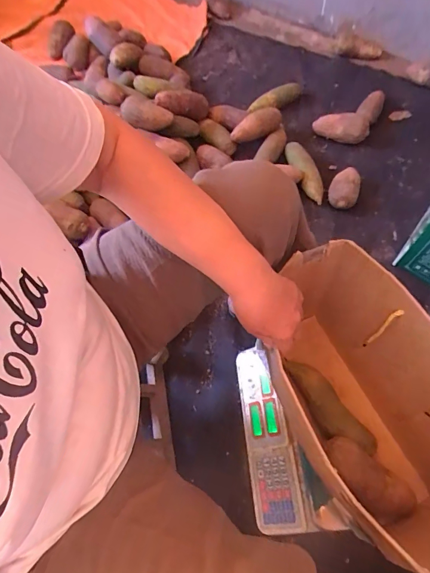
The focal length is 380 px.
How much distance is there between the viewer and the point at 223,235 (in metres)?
0.38

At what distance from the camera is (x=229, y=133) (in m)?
1.01

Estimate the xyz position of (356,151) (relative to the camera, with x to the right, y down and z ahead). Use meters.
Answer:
(0.389, -0.373, 1.035)

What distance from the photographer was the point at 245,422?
73.5 centimetres

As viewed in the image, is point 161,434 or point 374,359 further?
point 161,434

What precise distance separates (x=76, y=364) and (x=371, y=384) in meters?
0.52

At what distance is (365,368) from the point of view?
2.124ft

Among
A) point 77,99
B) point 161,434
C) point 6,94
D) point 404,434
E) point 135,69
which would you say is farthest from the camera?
point 135,69

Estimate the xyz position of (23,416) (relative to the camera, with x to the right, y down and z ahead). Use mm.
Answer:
(-133, 90, 260)

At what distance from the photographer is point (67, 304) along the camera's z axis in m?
0.31

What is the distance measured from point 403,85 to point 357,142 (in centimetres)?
24.2

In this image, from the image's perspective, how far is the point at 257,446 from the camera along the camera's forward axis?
0.70 meters

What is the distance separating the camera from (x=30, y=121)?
0.909 feet

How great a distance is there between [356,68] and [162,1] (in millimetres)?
656

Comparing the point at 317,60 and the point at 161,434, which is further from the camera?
the point at 317,60

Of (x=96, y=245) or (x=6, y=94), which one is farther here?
(x=96, y=245)

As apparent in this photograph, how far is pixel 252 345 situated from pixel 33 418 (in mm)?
553

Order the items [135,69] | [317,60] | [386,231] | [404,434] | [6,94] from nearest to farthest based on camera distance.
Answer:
[6,94]
[404,434]
[386,231]
[135,69]
[317,60]

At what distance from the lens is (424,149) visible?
1.02 m

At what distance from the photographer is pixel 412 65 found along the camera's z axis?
3.538 ft

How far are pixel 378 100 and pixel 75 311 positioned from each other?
1.06 metres

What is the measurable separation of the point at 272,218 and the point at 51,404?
28.2 centimetres

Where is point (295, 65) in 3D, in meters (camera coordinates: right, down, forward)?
(0.254, -0.695, 1.180)
